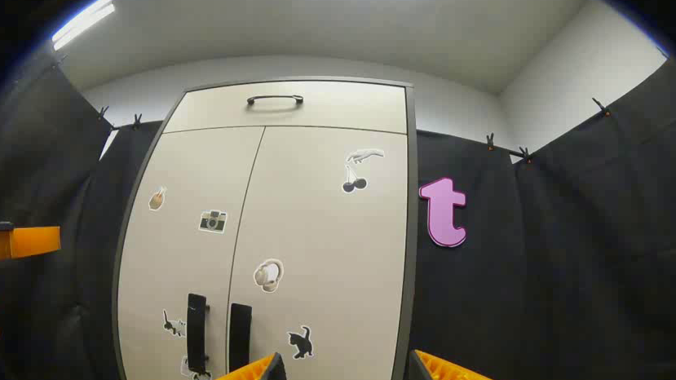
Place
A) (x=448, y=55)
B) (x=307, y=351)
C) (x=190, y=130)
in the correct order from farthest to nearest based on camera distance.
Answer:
(x=448, y=55) → (x=190, y=130) → (x=307, y=351)

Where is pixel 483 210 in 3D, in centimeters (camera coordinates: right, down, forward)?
(54.8, 6.9, 87.5)

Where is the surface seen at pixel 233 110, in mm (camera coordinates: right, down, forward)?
(-228, -208, 523)

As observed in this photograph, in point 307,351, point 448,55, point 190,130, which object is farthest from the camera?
point 448,55

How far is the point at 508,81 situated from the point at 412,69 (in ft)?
3.119

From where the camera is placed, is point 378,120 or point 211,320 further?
point 378,120

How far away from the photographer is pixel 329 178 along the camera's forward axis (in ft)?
1.426

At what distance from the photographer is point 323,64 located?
6.274 ft

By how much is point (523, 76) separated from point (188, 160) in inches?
105.26

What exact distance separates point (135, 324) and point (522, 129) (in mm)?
2577

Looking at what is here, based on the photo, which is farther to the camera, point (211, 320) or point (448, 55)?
point (448, 55)

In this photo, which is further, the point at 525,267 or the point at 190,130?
the point at 525,267

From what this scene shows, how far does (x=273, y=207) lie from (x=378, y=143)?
8.92 inches

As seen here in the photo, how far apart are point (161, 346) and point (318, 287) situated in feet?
1.049

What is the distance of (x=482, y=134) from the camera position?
1.730 meters

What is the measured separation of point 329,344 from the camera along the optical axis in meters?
0.306

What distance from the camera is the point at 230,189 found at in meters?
0.433

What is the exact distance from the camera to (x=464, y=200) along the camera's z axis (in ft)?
2.944

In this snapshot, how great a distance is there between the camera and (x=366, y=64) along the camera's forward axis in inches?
78.61

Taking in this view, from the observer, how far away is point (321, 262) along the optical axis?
36.5 cm

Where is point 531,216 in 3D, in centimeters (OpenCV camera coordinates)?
(78.5, 8.2, 84.6)

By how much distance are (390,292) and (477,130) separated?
1853mm

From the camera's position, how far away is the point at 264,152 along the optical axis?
466 millimetres
